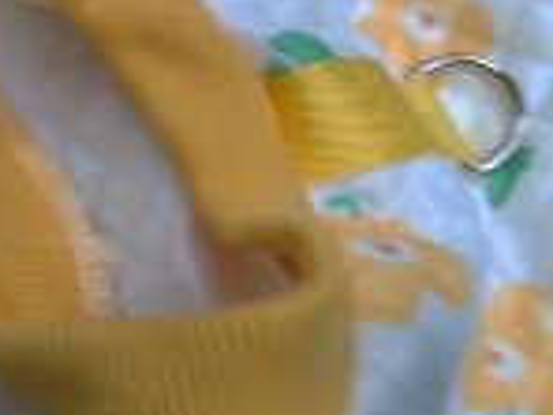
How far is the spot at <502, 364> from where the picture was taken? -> 14.7 cm.
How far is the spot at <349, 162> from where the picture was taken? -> 13.4 cm.
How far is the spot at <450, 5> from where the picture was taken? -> 16.9 cm.
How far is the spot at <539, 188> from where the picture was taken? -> 16.0 cm.
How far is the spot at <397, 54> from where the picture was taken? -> 16.5 cm.
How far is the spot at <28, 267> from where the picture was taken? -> 11.0 cm.
